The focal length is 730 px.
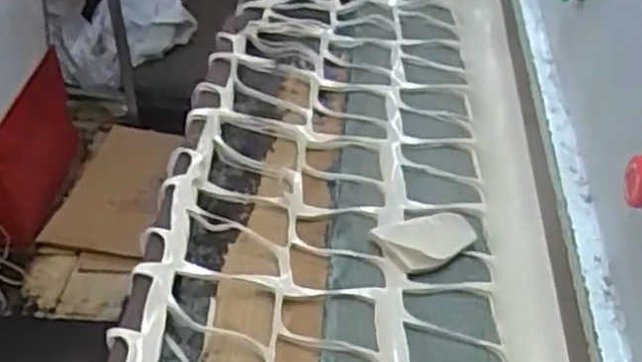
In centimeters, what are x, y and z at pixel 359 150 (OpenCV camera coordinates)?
(4.9, -3.7, 90.7)

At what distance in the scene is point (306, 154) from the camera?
0.904 meters

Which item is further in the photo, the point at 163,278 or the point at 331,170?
the point at 331,170

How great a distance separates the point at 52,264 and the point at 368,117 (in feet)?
5.072

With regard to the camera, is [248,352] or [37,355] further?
[37,355]

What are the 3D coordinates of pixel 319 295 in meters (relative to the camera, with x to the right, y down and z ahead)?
(-0.001, 0.113, 0.721)

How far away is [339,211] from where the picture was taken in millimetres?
811

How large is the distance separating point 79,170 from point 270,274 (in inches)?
80.88

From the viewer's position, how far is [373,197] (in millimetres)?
843

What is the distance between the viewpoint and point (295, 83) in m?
1.020

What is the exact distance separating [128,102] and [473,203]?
2166 millimetres

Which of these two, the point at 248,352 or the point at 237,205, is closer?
the point at 248,352

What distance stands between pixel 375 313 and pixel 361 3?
663 mm

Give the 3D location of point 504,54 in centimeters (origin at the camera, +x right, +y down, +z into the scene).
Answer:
(26.5, -18.2, 104.7)

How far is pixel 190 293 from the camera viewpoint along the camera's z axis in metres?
0.739

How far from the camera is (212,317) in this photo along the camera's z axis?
27.87 inches

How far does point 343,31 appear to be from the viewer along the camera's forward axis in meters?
1.151

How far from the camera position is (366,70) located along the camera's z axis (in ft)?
3.417

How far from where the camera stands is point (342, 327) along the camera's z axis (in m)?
0.709

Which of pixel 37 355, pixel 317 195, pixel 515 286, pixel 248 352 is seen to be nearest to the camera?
pixel 248 352

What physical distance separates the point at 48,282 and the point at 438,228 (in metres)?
1.692

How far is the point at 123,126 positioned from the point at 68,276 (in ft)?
2.453

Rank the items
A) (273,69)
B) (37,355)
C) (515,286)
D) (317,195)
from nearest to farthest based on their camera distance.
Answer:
(515,286)
(317,195)
(273,69)
(37,355)
